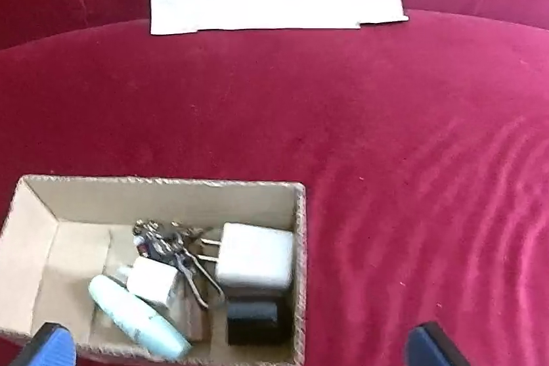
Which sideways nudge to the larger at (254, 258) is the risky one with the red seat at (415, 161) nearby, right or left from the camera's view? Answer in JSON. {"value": "right"}
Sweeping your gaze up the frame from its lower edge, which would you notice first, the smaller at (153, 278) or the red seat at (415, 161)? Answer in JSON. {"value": "the smaller"}
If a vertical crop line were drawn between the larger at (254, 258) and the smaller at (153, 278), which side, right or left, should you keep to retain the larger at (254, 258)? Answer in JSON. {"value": "right"}
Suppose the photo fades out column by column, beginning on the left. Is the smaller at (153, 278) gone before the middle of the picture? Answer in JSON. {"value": "yes"}
